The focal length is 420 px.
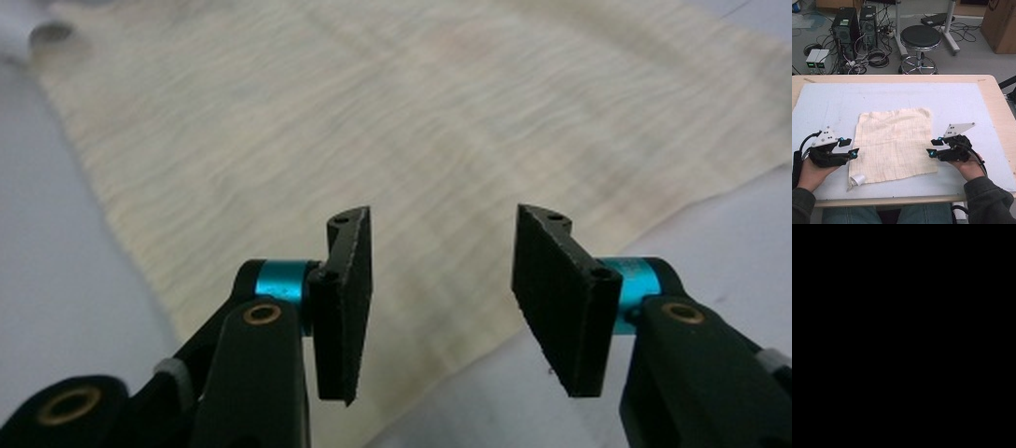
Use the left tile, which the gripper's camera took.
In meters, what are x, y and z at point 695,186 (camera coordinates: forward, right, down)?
(0.159, 0.114, -0.014)

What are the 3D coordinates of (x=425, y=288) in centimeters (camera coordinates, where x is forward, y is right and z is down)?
(14.5, 1.0, 2.2)

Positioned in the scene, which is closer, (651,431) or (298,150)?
(651,431)

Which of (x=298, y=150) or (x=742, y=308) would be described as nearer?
(x=742, y=308)

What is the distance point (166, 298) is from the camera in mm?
151

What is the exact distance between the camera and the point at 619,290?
0.070m

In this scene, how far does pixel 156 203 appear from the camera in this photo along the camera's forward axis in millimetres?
176

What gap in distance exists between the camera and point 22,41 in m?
0.245

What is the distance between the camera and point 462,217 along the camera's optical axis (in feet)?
0.523

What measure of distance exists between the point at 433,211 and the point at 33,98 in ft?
0.724

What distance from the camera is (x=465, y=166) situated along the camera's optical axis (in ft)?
0.566

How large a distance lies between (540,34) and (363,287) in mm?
187

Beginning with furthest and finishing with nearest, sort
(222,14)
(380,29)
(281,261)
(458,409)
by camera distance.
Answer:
1. (222,14)
2. (380,29)
3. (458,409)
4. (281,261)

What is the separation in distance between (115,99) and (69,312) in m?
0.117

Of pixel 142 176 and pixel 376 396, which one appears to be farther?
pixel 142 176

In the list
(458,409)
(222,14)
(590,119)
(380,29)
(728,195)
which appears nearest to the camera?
(458,409)

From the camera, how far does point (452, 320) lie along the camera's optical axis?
0.452ft

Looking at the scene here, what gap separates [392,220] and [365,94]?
7.4 cm

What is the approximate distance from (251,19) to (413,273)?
7.41 inches

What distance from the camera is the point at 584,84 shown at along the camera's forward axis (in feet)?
0.635

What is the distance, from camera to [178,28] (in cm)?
24.7

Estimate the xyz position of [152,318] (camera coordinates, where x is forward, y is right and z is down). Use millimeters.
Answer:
(148, -85, 33)

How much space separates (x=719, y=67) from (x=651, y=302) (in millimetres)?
184
